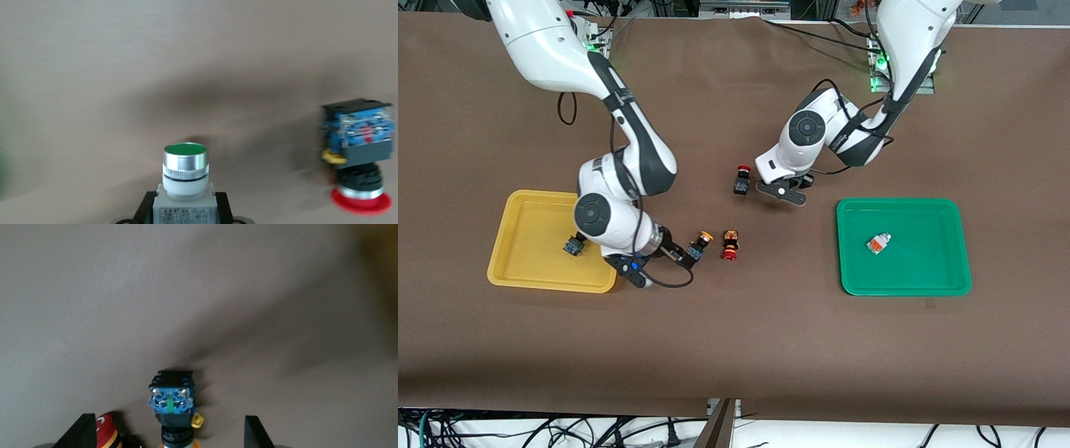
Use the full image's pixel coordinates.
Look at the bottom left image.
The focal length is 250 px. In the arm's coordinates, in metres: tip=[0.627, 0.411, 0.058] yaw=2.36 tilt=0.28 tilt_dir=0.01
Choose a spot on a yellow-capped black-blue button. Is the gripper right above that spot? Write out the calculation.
Yellow-capped black-blue button: pixel (173, 414)
Where the gripper would land: (183, 394)
Gap right in the picture ≈ -0.008 m
Gap up in the picture ≈ -0.019 m
Picture right, in the arm's axes = (cos(yaw), sin(yaw)) = (cos(2.36), sin(2.36)) = (-0.710, 0.704)
Picture up, in the arm's axes = (-sin(yaw), cos(yaw)) = (-0.704, -0.710)
Move = gap right × picture right + gap up × picture up = -0.008 × (-0.710, 0.704) + (-0.019) × (-0.704, -0.710) = (0.019, 0.008) m
Target = tip + move = (0.627, 0.411) + (0.019, 0.008) = (0.646, 0.419) m
Length of the move = √(0.019² + 0.008²) = 0.021 m
Lined up (within 0.02 m)? 0.021 ≥ 0.02, so no
